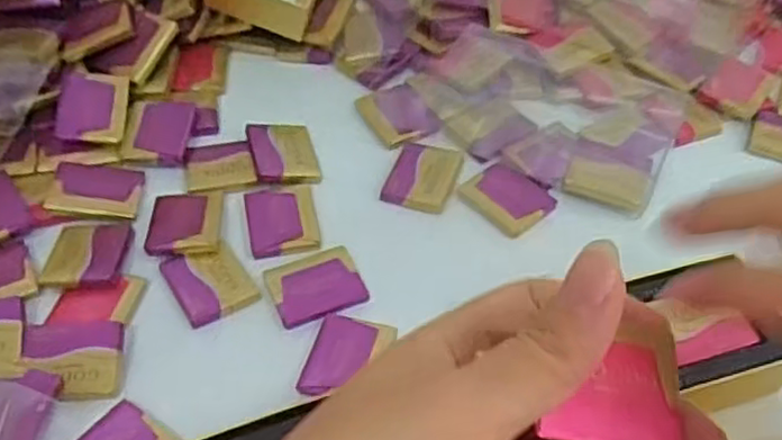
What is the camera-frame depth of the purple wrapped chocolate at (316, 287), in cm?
33.2
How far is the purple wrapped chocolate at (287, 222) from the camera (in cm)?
35.5
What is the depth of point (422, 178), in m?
0.370
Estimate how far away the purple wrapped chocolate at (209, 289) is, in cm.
33.1
